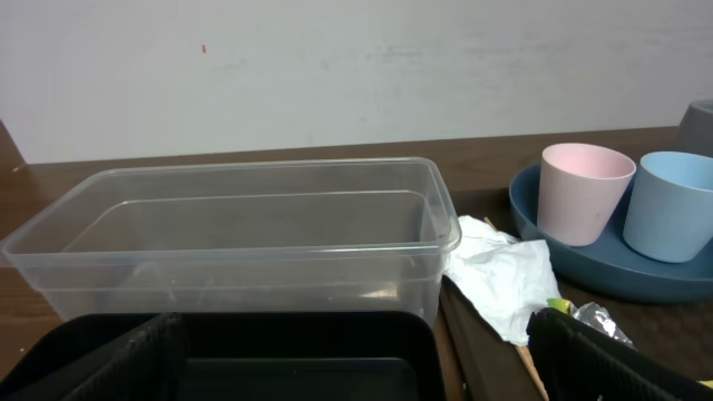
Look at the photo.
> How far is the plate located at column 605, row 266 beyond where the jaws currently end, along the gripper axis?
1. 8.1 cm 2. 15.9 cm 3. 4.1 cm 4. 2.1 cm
2. 15.9 cm
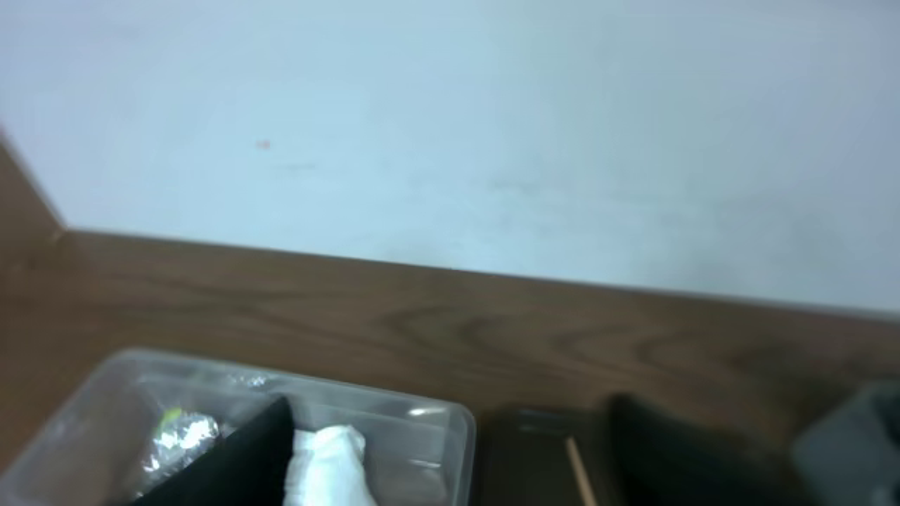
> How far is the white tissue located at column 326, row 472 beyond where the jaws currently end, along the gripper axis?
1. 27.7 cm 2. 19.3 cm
2. 19.3 cm
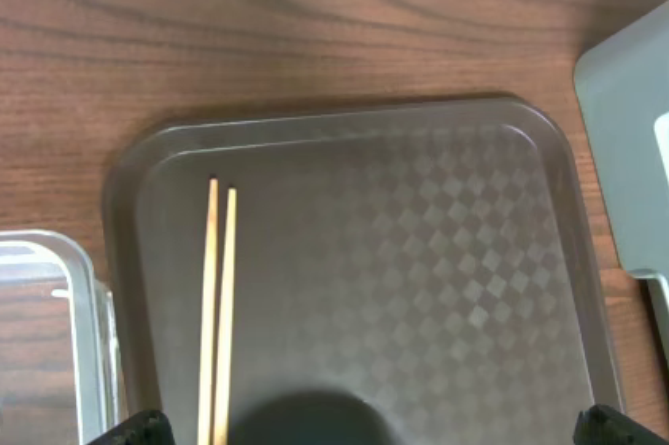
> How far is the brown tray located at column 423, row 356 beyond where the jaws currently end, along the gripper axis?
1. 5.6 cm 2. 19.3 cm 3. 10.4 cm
2. 19.3 cm
